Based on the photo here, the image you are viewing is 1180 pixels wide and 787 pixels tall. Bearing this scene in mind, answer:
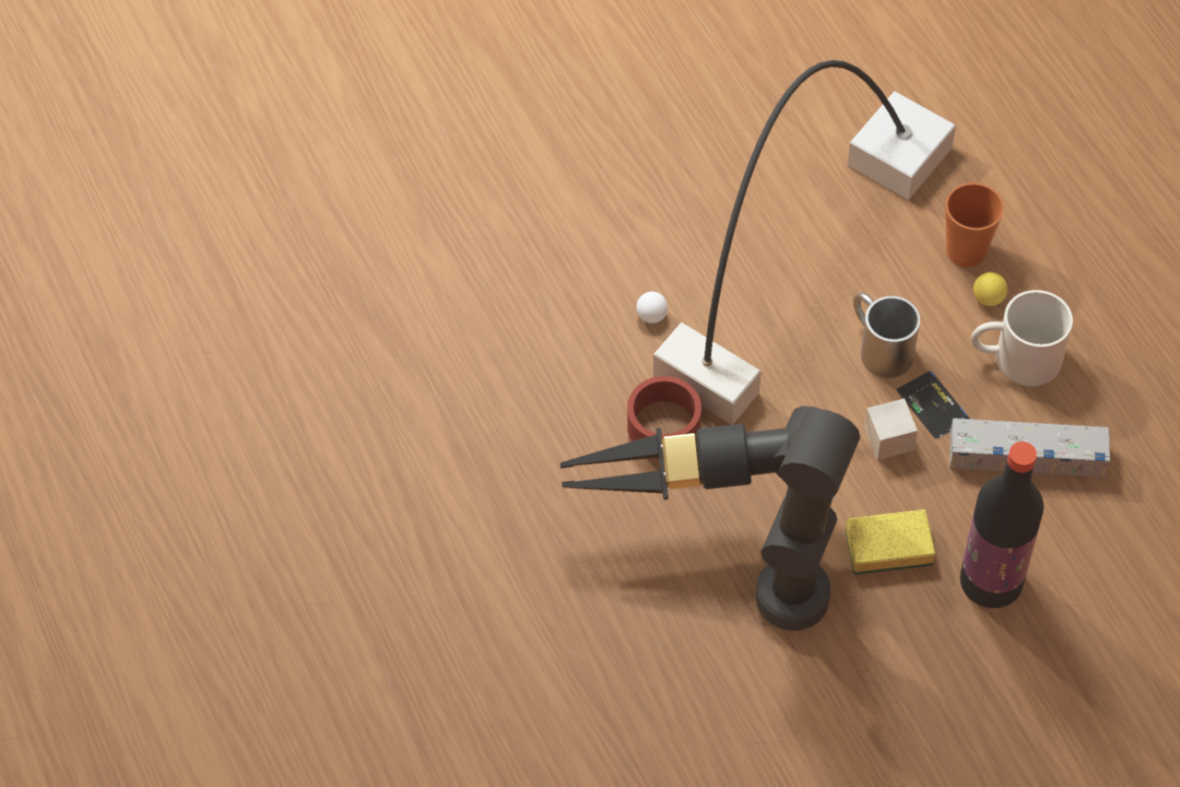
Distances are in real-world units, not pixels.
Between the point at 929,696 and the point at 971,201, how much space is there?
0.671 m

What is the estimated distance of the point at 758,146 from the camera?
10.227ft

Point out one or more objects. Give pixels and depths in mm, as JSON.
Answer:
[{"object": "ball", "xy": [652, 307], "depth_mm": 3270}]

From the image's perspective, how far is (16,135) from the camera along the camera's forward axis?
11.407 ft

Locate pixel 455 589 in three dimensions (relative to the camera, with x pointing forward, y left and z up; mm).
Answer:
(3106, 161, -235)

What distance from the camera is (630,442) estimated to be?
10.052 feet

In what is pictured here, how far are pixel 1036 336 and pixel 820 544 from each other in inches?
20.48

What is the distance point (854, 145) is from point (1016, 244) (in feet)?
0.811

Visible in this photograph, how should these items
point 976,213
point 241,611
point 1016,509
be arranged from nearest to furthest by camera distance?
point 1016,509 → point 241,611 → point 976,213

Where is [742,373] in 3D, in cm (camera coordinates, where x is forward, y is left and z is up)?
(319.5, -18.8, 2.4)

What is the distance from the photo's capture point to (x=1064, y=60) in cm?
351.3

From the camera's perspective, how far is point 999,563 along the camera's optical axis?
2.985 metres

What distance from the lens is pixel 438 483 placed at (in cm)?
318.4

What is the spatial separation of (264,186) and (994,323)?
3.202 ft

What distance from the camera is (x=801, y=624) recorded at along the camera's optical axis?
3053 millimetres

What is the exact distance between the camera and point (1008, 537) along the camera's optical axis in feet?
9.618

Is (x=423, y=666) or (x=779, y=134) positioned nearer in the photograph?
(x=423, y=666)
